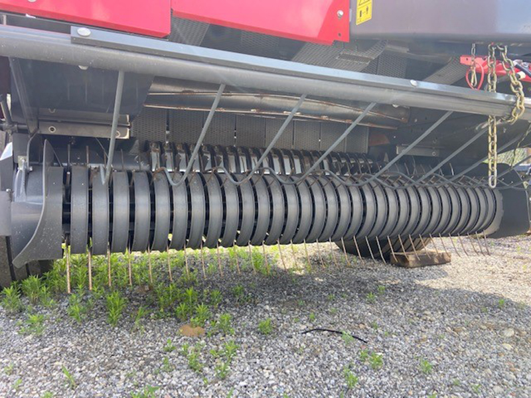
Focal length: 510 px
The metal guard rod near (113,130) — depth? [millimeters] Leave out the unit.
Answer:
1305
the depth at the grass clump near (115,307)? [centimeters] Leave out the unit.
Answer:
174.6
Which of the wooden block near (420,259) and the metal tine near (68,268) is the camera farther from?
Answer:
wooden block
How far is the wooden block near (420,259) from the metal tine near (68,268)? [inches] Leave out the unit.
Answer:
67.4
